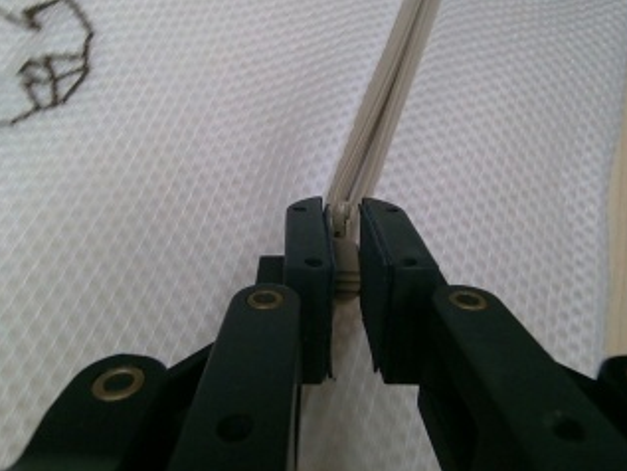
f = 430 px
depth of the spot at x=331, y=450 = 10.7 centimeters.
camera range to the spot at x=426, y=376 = 7.5 centimeters.
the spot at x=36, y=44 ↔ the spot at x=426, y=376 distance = 15.1 centimeters.
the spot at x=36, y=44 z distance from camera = 13.6 centimeters.
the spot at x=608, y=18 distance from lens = 17.7 centimeters.
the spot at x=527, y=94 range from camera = 15.5 centimeters.
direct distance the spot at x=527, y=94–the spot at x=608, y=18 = 6.3 centimeters.
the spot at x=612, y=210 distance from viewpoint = 14.4 centimeters.
